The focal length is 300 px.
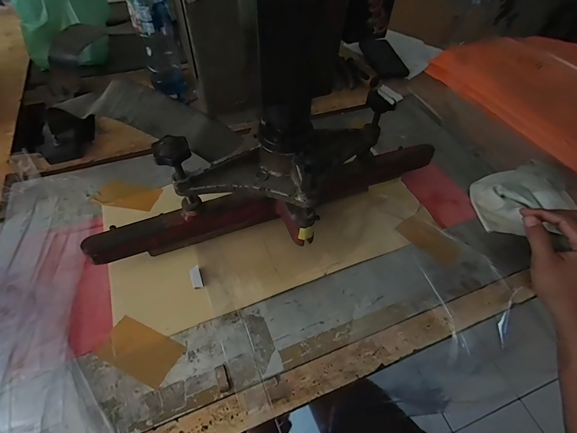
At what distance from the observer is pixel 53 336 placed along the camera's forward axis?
324 mm

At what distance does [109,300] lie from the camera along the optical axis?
0.361 meters

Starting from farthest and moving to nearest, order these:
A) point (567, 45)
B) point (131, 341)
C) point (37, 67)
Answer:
point (567, 45) > point (37, 67) > point (131, 341)

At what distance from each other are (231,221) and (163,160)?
13.8 centimetres

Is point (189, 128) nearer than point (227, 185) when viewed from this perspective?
No

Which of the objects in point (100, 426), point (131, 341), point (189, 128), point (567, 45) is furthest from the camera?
point (567, 45)

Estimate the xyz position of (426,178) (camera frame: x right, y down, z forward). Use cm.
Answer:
(22.8, -6.3, 49.6)

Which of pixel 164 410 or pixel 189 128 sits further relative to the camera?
pixel 189 128

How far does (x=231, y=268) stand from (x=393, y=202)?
0.860 feet

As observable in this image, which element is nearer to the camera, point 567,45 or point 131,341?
point 131,341

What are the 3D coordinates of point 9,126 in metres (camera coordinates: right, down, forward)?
(-0.514, -0.166, 0.551)

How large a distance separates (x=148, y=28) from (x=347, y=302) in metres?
0.559

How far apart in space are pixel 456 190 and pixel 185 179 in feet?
1.390

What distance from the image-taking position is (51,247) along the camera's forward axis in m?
0.398

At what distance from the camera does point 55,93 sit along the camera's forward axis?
570 mm

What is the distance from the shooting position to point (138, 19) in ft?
1.682

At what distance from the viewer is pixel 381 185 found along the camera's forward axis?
483 millimetres

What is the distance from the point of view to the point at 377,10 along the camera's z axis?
47.2 centimetres

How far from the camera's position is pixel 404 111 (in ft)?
2.049

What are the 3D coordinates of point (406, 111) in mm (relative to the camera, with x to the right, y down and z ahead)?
(248, -219, 626)

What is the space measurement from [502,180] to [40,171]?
73.8 cm

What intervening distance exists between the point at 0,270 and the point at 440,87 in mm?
824

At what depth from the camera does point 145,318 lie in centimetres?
35.2
